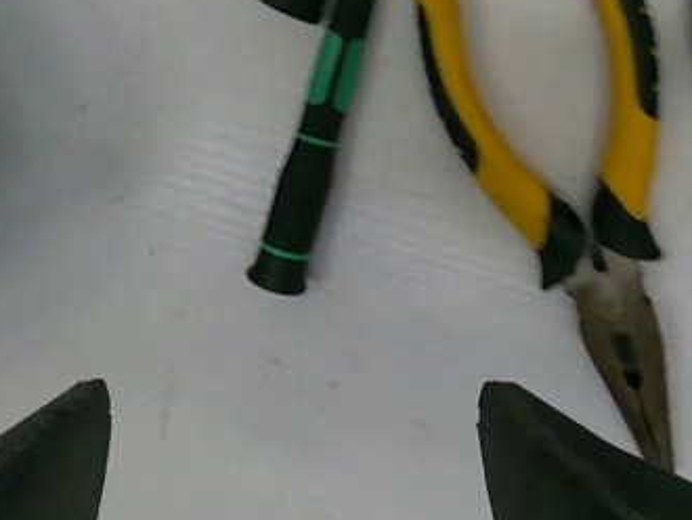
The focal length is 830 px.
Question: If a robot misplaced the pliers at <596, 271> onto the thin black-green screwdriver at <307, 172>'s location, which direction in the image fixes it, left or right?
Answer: right

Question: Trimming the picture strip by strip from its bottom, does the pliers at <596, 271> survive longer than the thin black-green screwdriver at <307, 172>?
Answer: no

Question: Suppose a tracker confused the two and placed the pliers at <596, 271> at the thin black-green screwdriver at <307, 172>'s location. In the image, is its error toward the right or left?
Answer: left

